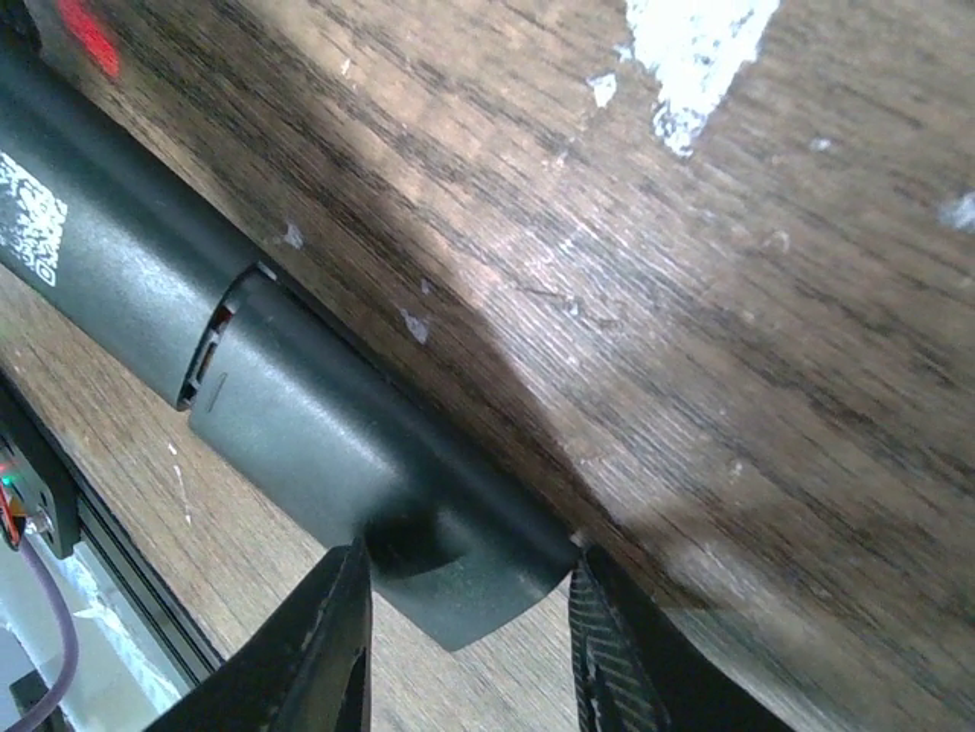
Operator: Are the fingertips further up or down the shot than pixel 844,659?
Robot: Up
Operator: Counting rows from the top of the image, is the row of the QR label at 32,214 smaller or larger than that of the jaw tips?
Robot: Smaller
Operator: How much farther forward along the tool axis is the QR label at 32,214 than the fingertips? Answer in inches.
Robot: 0.7 in
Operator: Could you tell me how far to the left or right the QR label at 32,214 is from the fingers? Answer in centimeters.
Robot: Left: 7.1 cm
